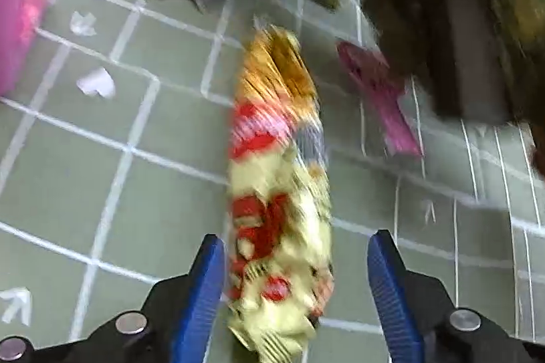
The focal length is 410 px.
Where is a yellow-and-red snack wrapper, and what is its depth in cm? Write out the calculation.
Location: (279, 202)
Edges: (227, 207), (330, 209)
Size in the image = √((330 - 227)² + (209 - 207)²) = 103 px
Actual size ≈ 4.2 cm
Distance = focal length · actual size / size in the image = 410 · 4.2 / 103 = 16.7 cm
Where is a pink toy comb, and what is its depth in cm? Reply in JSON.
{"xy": [382, 93], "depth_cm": 23.2}
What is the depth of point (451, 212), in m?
0.243
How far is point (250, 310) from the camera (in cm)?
14.6
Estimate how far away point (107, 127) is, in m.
0.161
